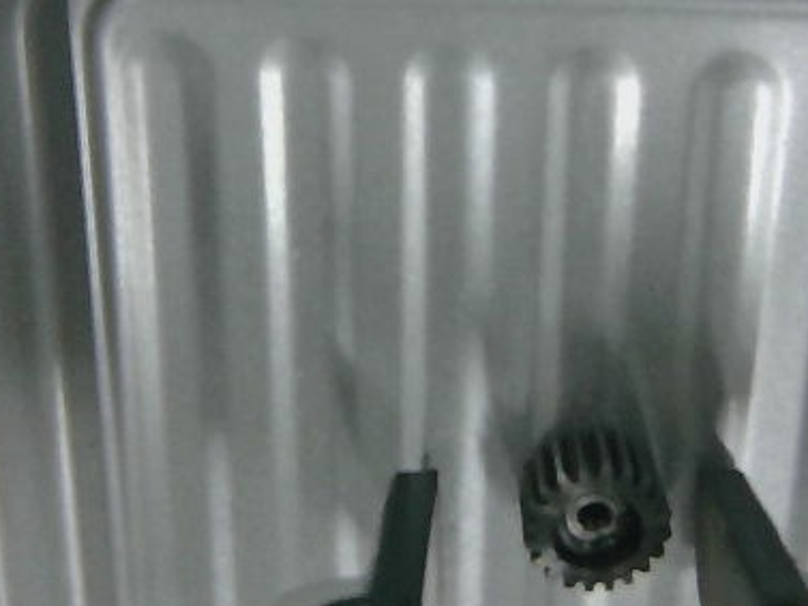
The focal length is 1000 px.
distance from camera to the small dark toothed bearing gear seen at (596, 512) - 0.148m
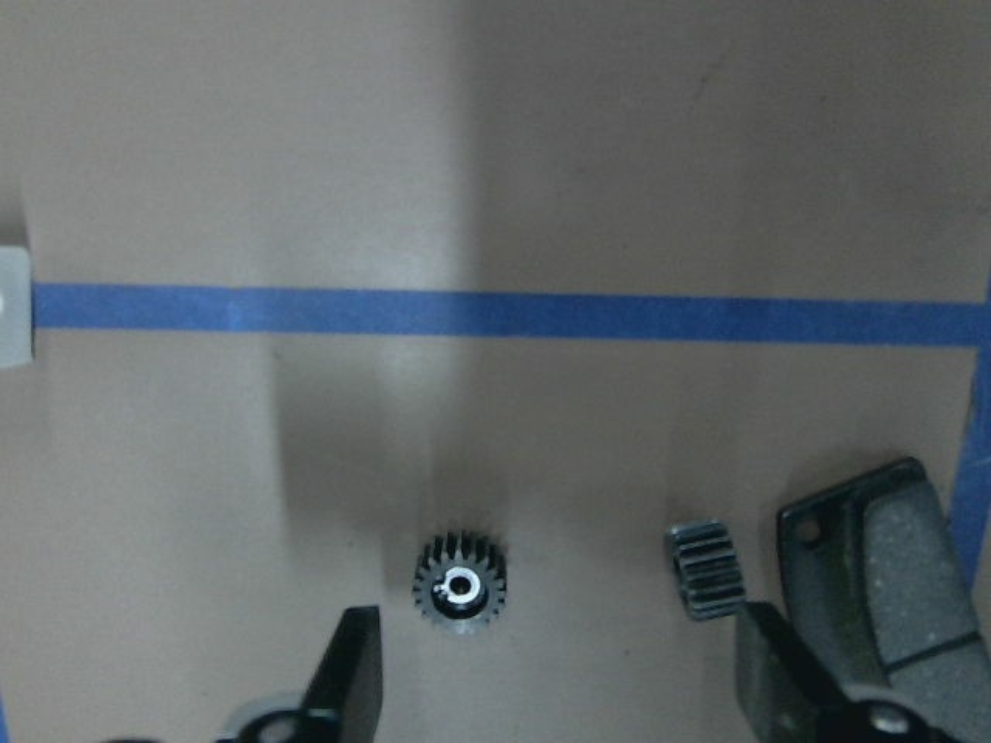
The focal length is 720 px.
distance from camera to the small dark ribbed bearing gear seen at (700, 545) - 0.169m
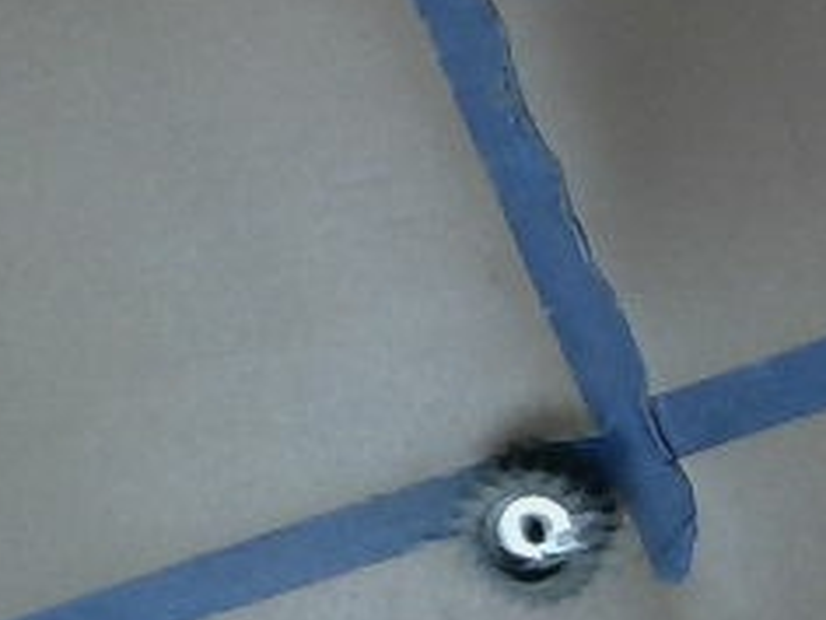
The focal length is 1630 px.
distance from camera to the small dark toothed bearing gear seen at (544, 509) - 0.235m
